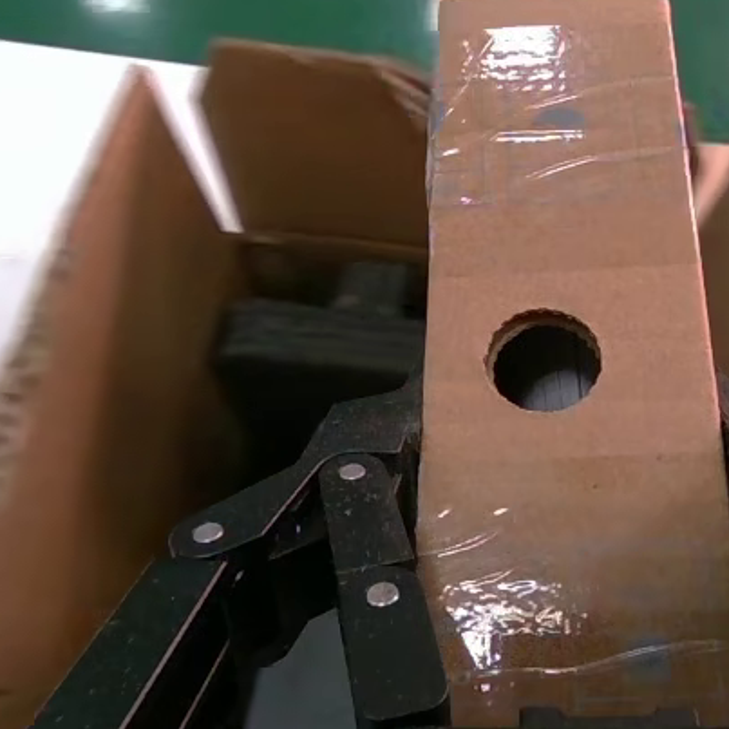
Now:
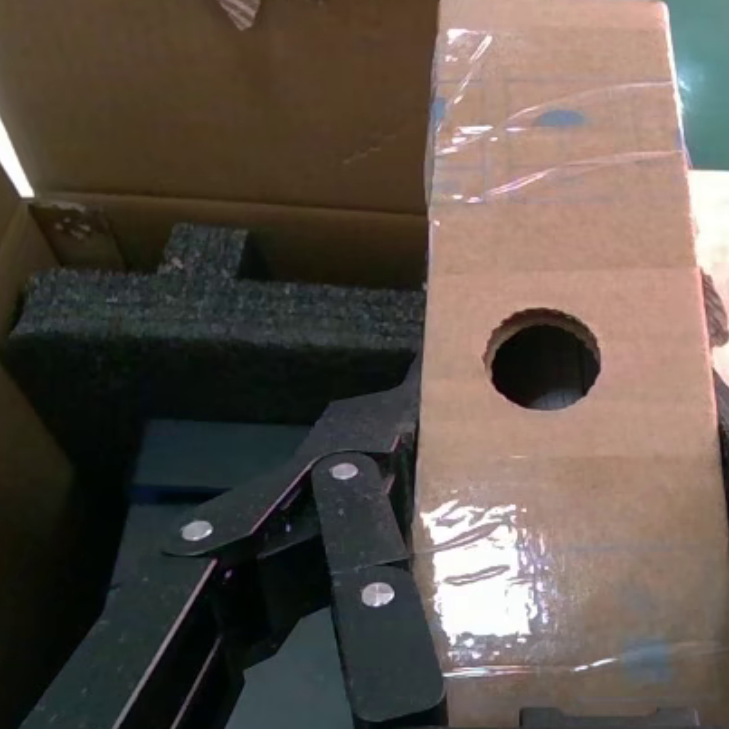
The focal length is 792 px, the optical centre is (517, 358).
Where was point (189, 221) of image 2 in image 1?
[359, 257]
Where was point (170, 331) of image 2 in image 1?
[346, 363]
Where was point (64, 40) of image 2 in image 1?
[282, 129]
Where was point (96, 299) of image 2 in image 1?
[288, 330]
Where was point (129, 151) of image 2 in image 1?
[319, 205]
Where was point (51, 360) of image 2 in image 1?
[249, 375]
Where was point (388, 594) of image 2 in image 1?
on the gripper
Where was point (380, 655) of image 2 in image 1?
on the gripper
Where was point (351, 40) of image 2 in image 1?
hidden
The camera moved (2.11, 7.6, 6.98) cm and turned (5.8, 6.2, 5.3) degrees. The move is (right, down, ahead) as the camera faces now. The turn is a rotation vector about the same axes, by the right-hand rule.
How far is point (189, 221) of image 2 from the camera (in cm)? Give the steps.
Same point in image 1: (359, 257)
Lens distortion: small
With the camera's turn undone = (359, 257) rotated by (-5.8, -6.2, -5.3) degrees = (264, 355)
Shift in y = 355 - 221 = 134 px
Pixels from centre = 355 - 358 = -3 px
Depth = (focal length * move down - pixels from centre * move ahead) / shift = (792 * 7.6 - (-3) * 6.98) / 134 = (6019.2 - (-20.94)) / 134 = 6040.14 / 134 = 45.1 cm
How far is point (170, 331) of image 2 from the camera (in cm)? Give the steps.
Same point in image 1: (346, 363)
Lens distortion: small
With the camera's turn undone = (346, 363) rotated by (-5.8, -6.2, -5.3) degrees = (257, 465)
Shift in y = 465 - 331 = 134 px
Pixels from centre = 465 - 358 = 107 px
Depth = (focal length * move down - pixels from centre * move ahead) / shift = (792 * 7.6 - 107 * 6.98) / 134 = (6019.2 - 746.86) / 134 = 5272.34 / 134 = 39.3 cm
